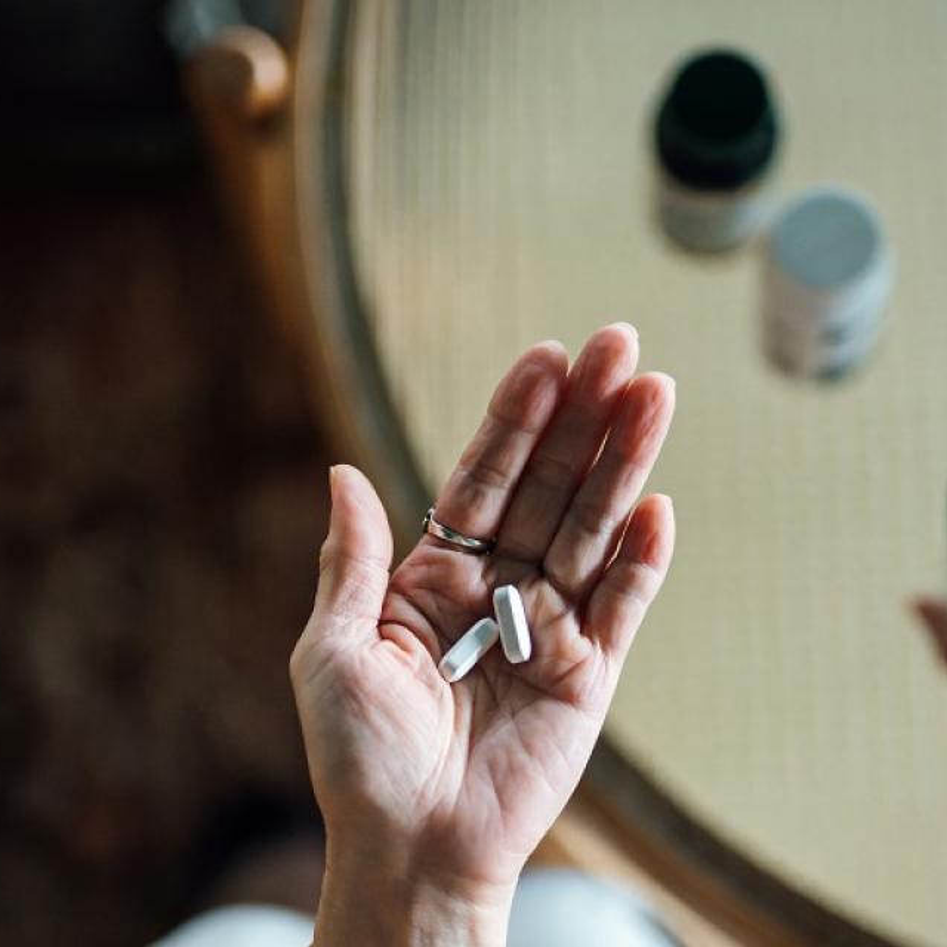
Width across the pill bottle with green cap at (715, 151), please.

Approximately 1.9 inches.

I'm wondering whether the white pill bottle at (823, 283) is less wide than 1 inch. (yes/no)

no

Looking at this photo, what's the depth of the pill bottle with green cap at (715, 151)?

Approximately 34.5 inches.

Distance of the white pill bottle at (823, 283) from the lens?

34.6 inches.

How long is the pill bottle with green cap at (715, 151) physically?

My estimate is 3.2 inches.

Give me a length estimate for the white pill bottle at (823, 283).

3.1 inches, roughly.

